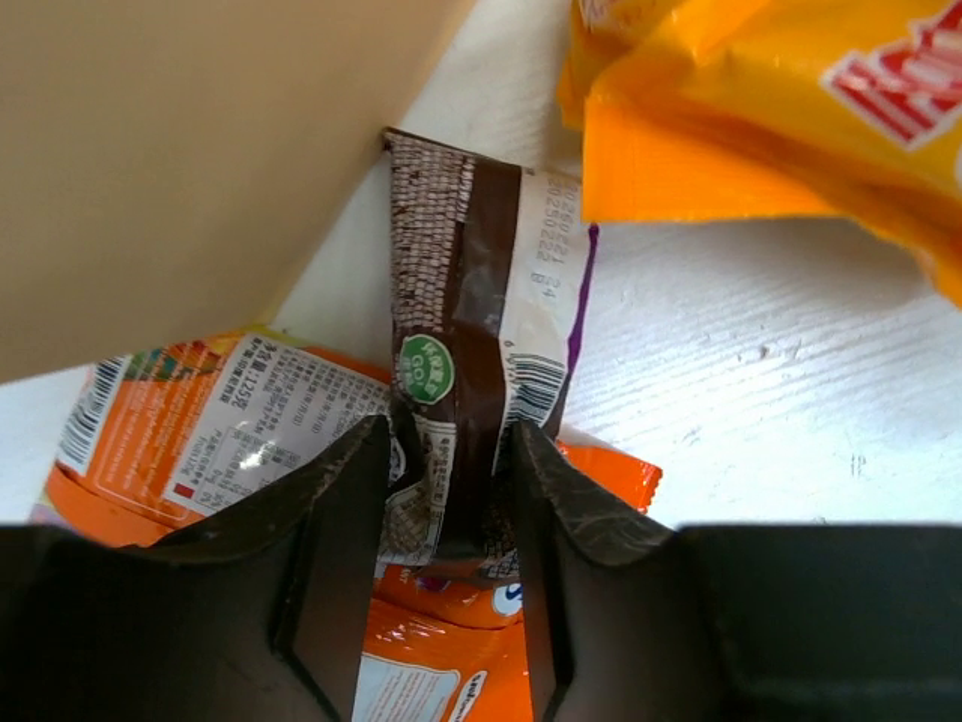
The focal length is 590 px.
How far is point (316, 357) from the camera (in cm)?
15.8
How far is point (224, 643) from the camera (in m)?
0.058
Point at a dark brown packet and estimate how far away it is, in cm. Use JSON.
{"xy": [492, 248], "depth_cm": 13.9}
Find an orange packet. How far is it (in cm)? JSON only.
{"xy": [753, 106], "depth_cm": 9.0}
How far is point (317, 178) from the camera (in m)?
0.132
